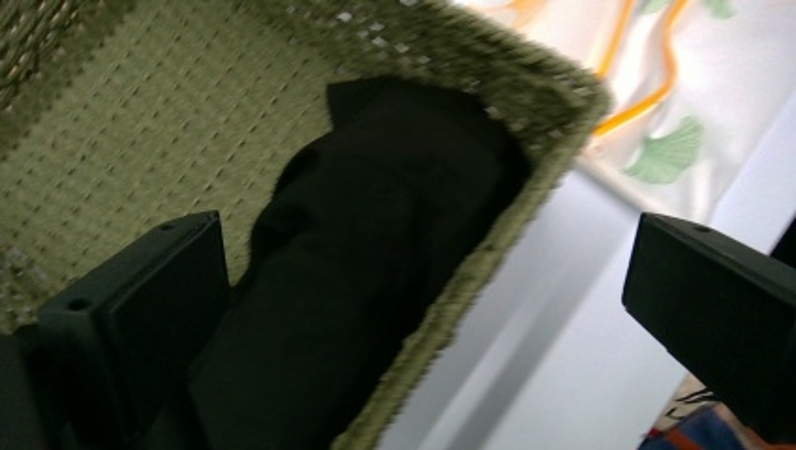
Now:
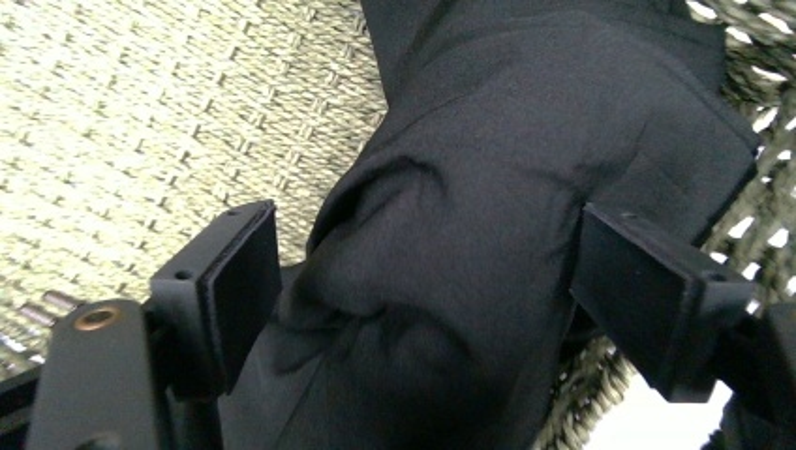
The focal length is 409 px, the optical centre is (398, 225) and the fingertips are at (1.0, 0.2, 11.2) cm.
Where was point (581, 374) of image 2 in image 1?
[430, 319]
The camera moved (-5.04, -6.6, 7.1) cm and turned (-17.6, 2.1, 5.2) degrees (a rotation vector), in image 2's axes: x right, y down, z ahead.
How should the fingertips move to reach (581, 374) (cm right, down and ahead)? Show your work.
Match in image 1: (430, 319)
Lens distortion: small
Without the rotation = (430, 319) rotated by (17.6, -2.1, -5.2) degrees = (417, 189)
Shift in y = 189 - 374 = -185 px
Pixels from centre = 189 - 225 = -36 px
Depth = (focal length × move down - pixels from centre × move ahead) / shift = (409 × (-6.6) - (-36) × 7.1) / (-185) = (-2699.4 - (-255.6)) / (-185) = -2443.8 / (-185) = 13.2 cm
Right of the camera = (x - centre x) × depth / focal length = (581 - 398) × 13.2 / 409 = 5.9 cm
Down from the camera = (y - centre y) × depth / focal length = (374 - 225) × 13.2 / 409 = 4.8 cm
Offset = (right, down, depth) - fingertips = (5.9, 4.8, 13.2) - (1.0, 0.2, 11.2) = (4.9, 4.6, 2.0) cm
Between the fingers? no
